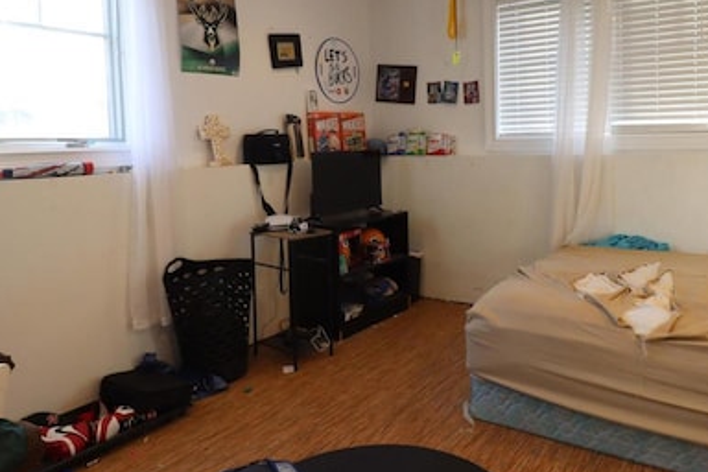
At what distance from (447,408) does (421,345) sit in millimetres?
787

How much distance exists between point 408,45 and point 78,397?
3057 mm

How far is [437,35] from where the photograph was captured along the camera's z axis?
3902 mm

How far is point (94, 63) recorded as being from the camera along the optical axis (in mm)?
2863

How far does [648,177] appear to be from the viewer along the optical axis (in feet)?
10.1

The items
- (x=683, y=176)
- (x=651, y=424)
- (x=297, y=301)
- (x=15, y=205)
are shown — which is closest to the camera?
(x=651, y=424)

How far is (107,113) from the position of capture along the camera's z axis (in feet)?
9.66

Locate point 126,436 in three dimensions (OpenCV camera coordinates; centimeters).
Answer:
(-92, 82, 254)

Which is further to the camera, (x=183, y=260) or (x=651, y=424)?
(x=183, y=260)

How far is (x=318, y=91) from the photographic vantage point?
386 cm

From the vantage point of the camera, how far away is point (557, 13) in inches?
131

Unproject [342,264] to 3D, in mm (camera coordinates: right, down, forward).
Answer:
(-52, 171, 3545)

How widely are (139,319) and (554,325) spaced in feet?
6.61

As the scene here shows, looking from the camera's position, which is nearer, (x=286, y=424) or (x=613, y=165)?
(x=286, y=424)

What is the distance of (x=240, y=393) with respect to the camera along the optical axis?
2.92m

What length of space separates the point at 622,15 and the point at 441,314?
2357mm

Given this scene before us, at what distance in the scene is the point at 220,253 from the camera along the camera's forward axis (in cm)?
332

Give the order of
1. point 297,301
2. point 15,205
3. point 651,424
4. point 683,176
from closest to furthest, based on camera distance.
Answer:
point 651,424
point 15,205
point 683,176
point 297,301

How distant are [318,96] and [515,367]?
8.02 ft

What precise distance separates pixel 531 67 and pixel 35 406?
3307mm

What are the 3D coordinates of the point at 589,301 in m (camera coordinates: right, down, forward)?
(1.00, 0.28, 2.17)

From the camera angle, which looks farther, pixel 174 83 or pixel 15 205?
pixel 174 83

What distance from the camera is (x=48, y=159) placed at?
2.71 metres
